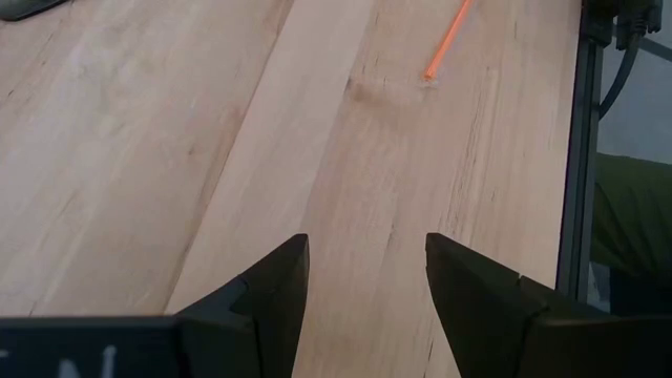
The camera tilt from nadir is 18 degrees.
